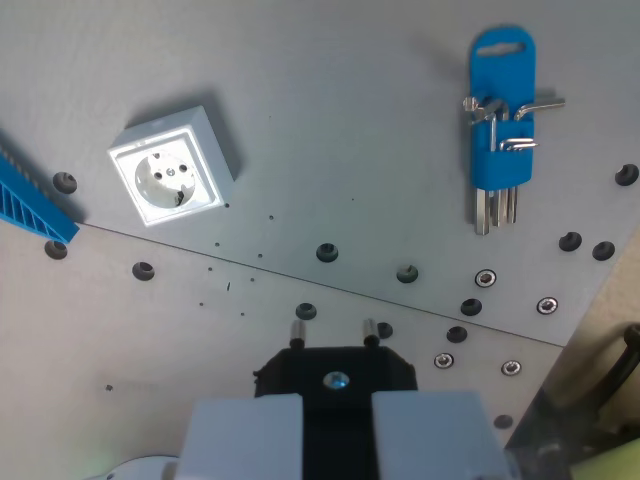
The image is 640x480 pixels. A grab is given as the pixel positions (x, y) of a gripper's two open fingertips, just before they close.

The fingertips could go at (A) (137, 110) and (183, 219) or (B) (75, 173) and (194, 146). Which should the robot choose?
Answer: A

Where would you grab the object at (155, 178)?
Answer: [[117, 179], [235, 151]]

